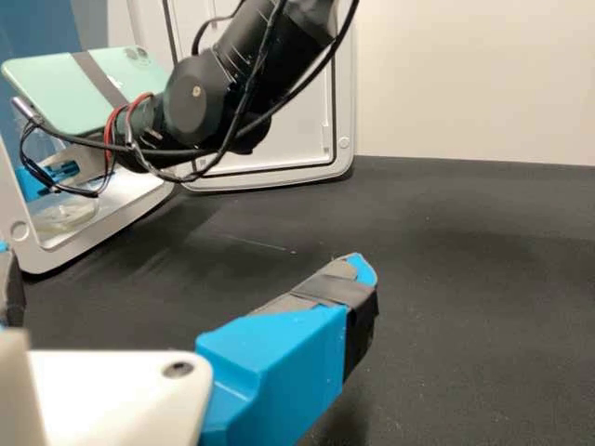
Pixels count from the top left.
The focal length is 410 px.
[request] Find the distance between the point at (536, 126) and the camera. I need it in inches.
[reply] 24.3 inches.
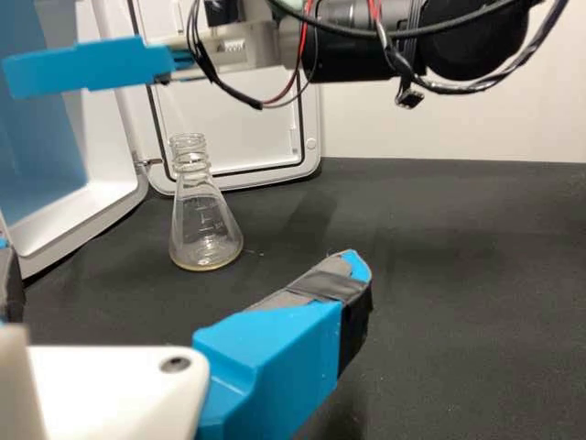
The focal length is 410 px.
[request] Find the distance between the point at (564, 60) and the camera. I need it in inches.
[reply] 22.9 inches.
